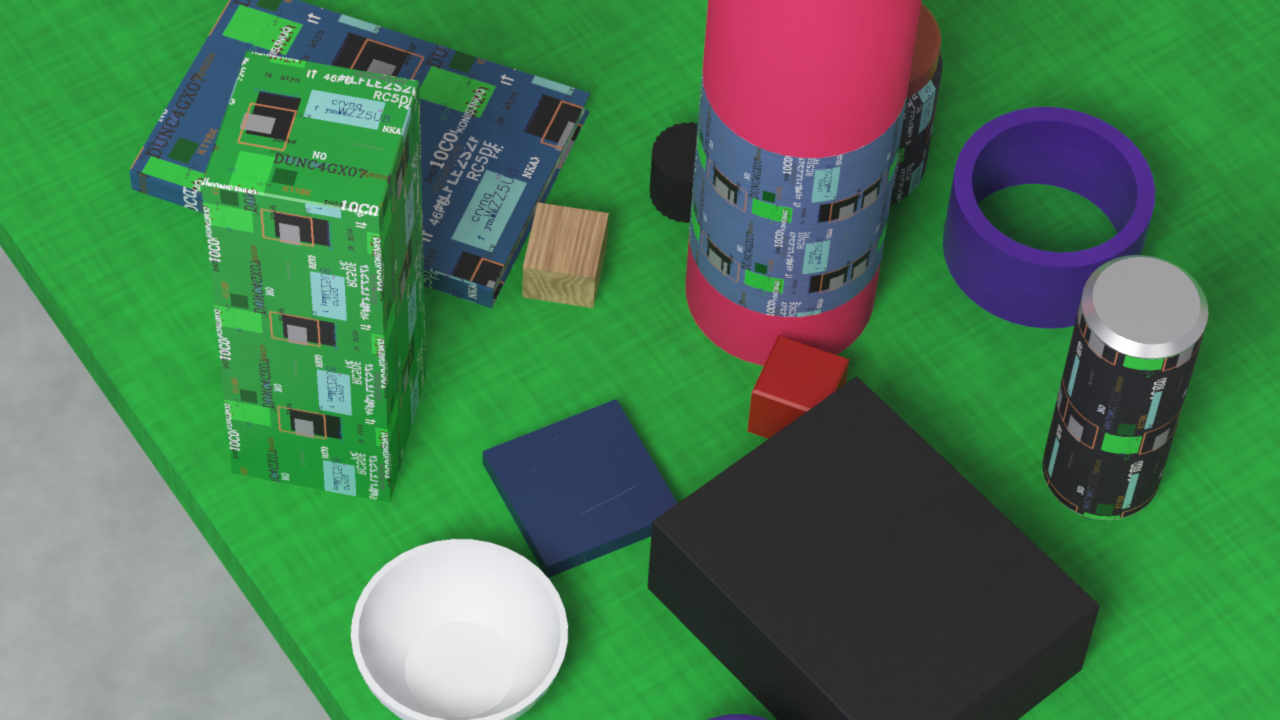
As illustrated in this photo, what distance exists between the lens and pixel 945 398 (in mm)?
1597

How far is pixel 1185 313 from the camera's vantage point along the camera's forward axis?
1.463 metres

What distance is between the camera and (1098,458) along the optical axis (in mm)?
1520

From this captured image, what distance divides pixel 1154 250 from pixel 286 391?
0.425 meters

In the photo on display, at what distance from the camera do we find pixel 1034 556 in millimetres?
1485

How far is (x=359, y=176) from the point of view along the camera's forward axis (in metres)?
1.391

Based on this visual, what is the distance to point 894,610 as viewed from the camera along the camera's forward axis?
57.77 inches

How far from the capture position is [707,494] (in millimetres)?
1497

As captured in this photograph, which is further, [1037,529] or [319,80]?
[1037,529]

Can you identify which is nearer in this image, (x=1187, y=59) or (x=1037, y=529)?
(x=1037, y=529)

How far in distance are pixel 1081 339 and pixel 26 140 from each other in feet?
1.702

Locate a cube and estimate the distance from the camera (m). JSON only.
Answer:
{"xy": [792, 384], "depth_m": 1.557}

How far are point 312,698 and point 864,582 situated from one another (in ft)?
2.982

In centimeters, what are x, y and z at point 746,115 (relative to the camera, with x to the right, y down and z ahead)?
(4.4, -10.2, 146.7)

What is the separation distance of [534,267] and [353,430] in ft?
0.452

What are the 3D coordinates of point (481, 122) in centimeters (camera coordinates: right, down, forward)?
(-7.5, -11.2, 165.9)

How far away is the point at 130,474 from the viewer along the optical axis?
7.918 ft

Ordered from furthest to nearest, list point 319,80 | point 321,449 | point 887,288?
point 887,288
point 321,449
point 319,80
